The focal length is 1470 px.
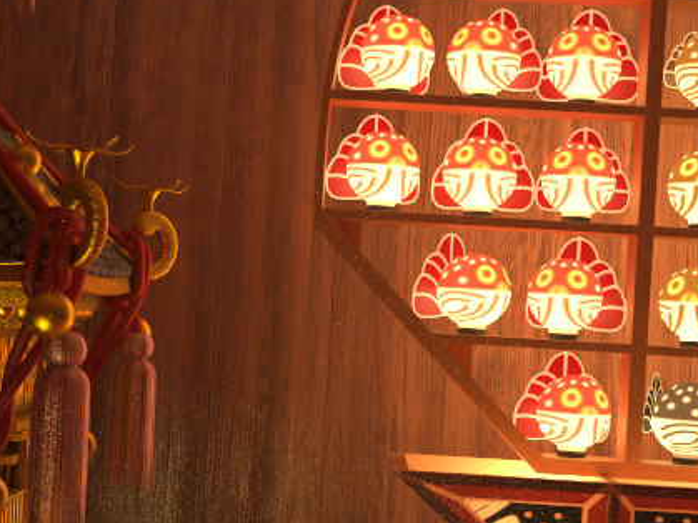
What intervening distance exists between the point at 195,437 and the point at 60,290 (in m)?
1.78

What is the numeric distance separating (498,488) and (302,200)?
1017 millimetres

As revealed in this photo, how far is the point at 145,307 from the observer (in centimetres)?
336

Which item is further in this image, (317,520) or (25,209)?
(317,520)

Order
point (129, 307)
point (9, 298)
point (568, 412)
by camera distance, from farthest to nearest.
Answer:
point (568, 412) > point (129, 307) > point (9, 298)

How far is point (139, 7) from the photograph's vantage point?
3390 millimetres

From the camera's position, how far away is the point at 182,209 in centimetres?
337

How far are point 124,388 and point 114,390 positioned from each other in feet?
0.07

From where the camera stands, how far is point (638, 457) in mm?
2713

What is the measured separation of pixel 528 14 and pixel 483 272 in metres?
0.89

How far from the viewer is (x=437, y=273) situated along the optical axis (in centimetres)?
282

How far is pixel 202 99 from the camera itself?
3.38 metres

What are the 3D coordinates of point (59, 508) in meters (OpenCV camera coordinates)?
(-0.31, 0.27, 1.57)

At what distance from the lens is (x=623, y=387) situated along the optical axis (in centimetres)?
277

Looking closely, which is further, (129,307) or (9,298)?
(129,307)

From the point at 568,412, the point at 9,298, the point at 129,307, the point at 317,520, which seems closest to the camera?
the point at 9,298

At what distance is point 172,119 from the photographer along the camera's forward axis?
11.1ft

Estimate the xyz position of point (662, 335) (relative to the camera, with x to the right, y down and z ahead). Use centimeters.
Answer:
(71, 17, 335)

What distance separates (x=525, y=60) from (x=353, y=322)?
2.65 feet

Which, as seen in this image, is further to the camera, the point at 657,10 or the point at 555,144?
the point at 555,144

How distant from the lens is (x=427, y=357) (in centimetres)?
335

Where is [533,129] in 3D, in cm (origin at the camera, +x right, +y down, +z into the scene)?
(42, -30, 336)

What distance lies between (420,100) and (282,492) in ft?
3.47
